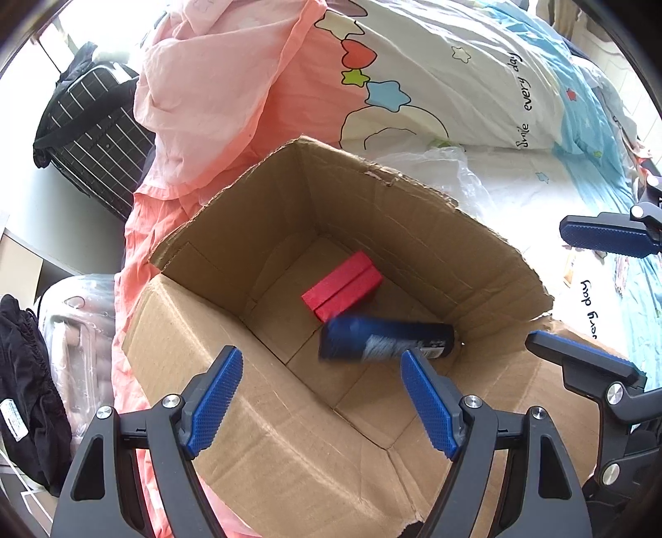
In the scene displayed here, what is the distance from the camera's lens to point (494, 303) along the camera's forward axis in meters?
0.174

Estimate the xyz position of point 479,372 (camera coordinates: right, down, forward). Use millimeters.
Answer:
(136, 77, 179)

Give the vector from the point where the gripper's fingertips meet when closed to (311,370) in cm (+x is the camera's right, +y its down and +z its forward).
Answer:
(-1.0, 6.0, 13.5)

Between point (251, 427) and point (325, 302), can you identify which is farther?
point (325, 302)

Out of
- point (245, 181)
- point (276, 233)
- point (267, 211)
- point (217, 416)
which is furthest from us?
point (276, 233)

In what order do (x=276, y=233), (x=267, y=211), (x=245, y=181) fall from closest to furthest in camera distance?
(x=245, y=181) → (x=267, y=211) → (x=276, y=233)

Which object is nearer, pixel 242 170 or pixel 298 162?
pixel 298 162

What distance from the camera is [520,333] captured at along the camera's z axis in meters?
0.146

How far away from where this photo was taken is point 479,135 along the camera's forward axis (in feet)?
1.027

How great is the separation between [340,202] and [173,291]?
0.540ft

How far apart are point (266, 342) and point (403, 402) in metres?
0.167

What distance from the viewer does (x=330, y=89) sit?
10.13 inches

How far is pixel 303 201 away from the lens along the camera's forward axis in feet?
0.836

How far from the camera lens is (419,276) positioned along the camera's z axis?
9.45 inches

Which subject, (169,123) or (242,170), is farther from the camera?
(242,170)

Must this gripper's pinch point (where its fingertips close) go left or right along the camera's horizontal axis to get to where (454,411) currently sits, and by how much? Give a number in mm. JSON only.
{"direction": "right", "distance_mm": 43}

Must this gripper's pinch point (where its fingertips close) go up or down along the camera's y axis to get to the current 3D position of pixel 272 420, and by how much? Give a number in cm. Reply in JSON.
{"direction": "down", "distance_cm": 4.0}

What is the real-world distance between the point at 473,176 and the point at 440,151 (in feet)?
0.193

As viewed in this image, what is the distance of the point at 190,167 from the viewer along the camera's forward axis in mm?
257

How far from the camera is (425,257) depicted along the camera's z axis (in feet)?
0.683

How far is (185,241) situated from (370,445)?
250mm

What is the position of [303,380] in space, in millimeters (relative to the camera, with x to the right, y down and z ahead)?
(-19, 106, 263)

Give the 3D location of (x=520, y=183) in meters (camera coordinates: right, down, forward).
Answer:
(0.343, -0.171, 0.313)

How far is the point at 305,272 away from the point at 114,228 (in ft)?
2.320

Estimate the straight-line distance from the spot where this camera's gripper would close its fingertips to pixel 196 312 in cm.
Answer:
10.3

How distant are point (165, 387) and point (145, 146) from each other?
2.182 feet

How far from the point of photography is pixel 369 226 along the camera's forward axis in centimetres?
23.1
